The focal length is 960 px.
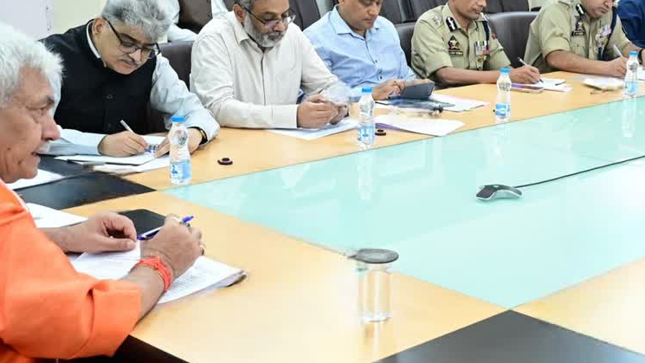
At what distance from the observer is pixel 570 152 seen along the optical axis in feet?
10.00

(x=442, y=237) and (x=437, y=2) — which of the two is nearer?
(x=442, y=237)

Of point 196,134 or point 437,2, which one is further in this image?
point 437,2

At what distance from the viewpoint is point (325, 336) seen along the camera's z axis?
5.28 feet

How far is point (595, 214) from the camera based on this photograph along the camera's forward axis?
2393 mm

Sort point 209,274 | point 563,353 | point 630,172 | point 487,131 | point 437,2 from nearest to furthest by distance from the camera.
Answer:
point 563,353 → point 209,274 → point 630,172 → point 487,131 → point 437,2

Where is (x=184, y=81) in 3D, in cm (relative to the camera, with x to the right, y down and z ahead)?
(-51, -37, 356)

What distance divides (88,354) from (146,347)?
0.09m

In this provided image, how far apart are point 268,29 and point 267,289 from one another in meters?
1.80

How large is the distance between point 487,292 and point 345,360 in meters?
0.42

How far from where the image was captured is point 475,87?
13.6 ft

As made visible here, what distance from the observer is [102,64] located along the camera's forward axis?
3084 mm

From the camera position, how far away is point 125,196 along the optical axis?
2.44m

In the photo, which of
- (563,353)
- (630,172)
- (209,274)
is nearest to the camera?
(563,353)

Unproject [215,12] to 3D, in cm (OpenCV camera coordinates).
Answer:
(-63, -100, 564)

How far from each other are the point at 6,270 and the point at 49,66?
403 mm

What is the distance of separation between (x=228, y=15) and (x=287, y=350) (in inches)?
86.3

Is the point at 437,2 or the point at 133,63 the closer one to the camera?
the point at 133,63

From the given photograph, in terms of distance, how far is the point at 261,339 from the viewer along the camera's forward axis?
5.23 ft

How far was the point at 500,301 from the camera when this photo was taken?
1784 mm

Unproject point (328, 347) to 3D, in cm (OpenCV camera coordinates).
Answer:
(1, 27, 157)

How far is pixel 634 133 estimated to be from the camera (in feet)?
11.0

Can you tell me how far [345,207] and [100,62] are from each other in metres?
1.11
